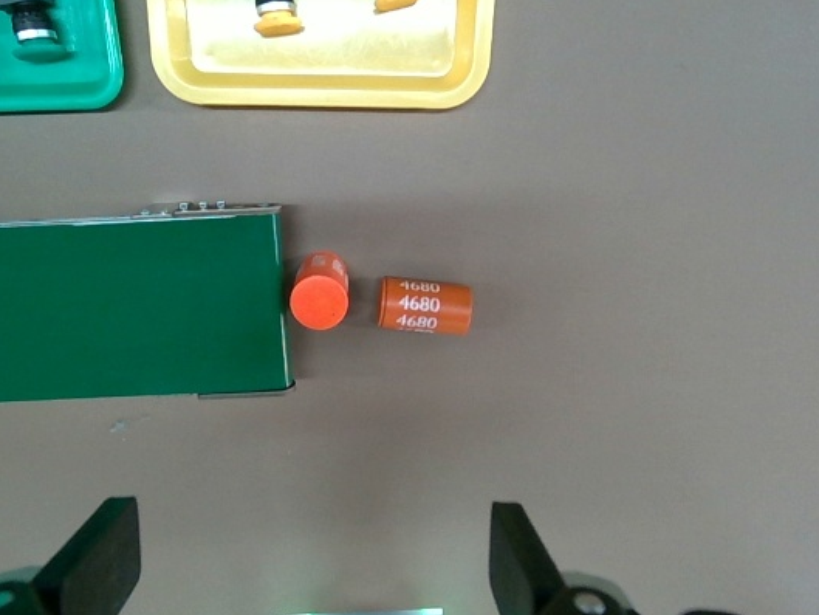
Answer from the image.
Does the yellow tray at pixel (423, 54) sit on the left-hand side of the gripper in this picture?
No.

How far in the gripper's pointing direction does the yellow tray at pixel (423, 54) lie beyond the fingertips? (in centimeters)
35.9 centimeters.

